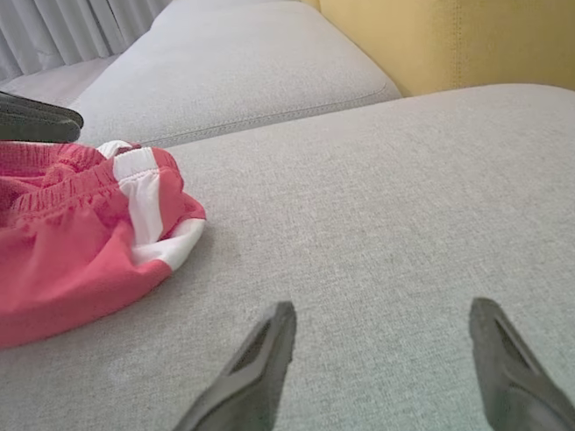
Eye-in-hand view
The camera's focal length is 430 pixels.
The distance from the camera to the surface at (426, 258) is 0.222 m.
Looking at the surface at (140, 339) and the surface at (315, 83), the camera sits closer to the surface at (140, 339).
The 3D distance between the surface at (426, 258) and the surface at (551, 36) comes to 0.518 m.
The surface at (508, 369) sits 0.073 m from the camera.
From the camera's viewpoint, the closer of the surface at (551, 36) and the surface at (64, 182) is the surface at (64, 182).
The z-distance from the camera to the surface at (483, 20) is 0.559 m.
